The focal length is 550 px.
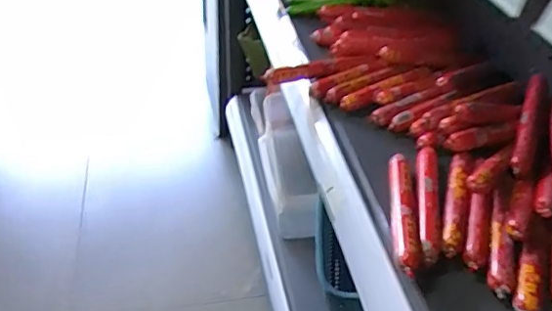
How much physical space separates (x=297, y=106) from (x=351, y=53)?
91mm

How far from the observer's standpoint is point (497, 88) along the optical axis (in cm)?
61.7

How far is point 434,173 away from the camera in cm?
53.7

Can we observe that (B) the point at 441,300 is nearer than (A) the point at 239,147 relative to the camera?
Yes

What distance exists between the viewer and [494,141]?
56.2 centimetres

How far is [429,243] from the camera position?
46.8cm

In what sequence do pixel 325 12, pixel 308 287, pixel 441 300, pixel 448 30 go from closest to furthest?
pixel 441 300 → pixel 448 30 → pixel 325 12 → pixel 308 287

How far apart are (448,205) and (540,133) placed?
13.6cm

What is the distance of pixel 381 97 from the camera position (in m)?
0.622

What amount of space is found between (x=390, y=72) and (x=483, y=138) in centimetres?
14.5

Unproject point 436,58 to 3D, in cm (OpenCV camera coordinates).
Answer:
(19.5, -11.8, 67.2)

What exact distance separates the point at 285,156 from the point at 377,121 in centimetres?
41.3

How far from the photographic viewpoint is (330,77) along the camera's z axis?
0.640 metres

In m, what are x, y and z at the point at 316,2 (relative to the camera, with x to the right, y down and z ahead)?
(0.055, -0.211, 0.765)

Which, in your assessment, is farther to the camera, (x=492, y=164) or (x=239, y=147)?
(x=239, y=147)

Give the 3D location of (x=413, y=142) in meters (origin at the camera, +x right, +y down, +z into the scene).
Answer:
(0.146, -0.014, 0.584)

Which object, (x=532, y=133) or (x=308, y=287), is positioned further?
(x=308, y=287)

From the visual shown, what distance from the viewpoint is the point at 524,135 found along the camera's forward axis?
1.772 feet

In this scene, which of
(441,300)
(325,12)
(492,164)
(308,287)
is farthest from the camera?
(308,287)

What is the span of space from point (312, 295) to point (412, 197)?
1.260ft

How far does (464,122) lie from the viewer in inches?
21.69

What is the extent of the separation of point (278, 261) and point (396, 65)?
1.295ft

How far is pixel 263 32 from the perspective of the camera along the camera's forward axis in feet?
3.252
